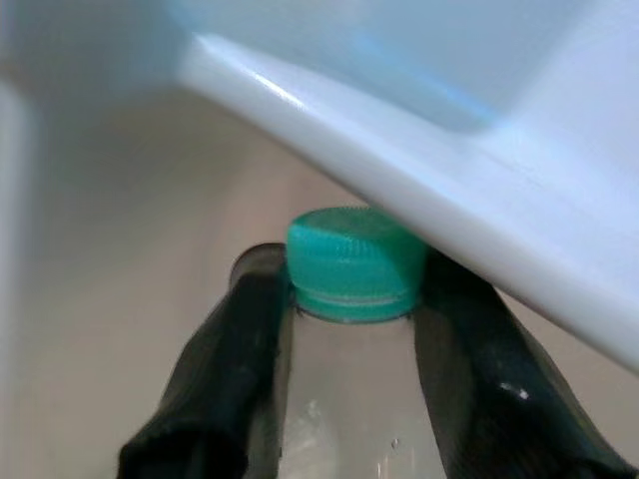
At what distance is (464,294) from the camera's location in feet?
0.218

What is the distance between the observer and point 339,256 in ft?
0.235

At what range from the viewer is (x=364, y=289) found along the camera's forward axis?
0.073 metres

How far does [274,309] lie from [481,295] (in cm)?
3.4

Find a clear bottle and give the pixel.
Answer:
(350, 398)

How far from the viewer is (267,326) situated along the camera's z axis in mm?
64

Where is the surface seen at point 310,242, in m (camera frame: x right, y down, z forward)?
(-0.001, 0.001, 0.073)

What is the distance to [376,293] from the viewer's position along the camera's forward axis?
0.073 m

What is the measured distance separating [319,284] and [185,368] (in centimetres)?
2.7

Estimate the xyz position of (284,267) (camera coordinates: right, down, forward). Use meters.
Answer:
(-0.006, 0.006, 0.077)

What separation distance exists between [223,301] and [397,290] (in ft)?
0.103

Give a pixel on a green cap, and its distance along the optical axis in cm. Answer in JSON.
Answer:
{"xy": [354, 261], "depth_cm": 7.1}

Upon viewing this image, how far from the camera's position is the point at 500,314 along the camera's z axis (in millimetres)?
63

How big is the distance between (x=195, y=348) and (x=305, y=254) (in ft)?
0.081

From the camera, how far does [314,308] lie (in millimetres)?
76

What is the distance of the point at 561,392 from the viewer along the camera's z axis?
0.061 metres
